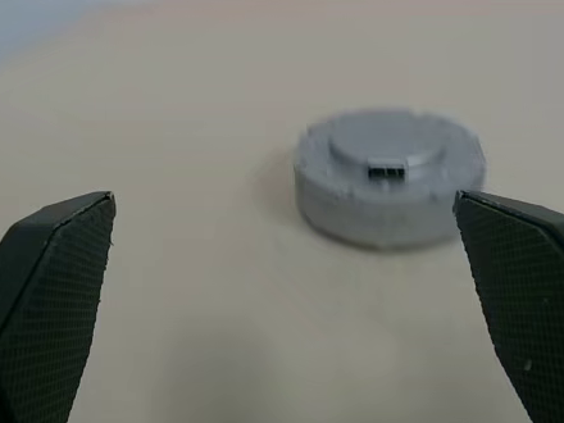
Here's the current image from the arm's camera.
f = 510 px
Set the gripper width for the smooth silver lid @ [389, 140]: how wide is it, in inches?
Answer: 2.9 inches or so.
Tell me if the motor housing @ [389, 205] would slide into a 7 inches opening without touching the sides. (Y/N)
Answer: Y.
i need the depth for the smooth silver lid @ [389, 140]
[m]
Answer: 0.209 metres or so.
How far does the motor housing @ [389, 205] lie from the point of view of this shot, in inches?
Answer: The motor housing @ [389, 205] sits about 7.4 inches away.
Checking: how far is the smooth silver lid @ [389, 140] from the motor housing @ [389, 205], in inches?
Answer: I get 1.3 inches.
